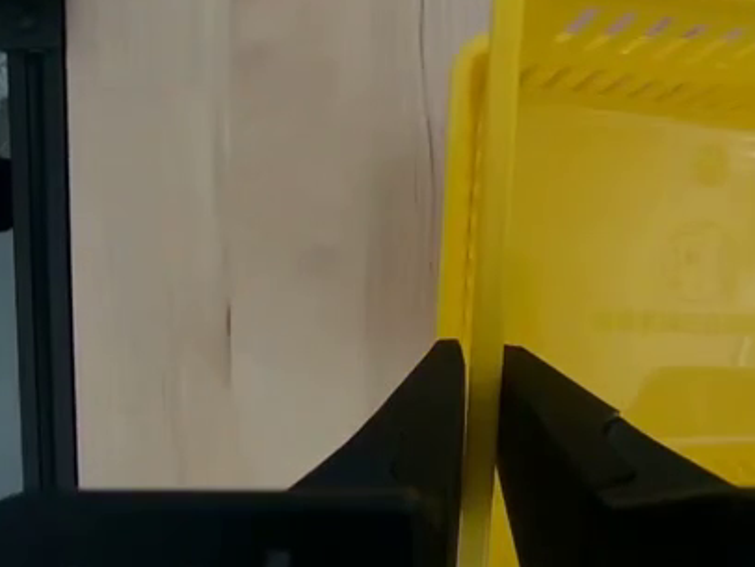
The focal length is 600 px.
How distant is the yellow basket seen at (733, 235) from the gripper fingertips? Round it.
10 cm
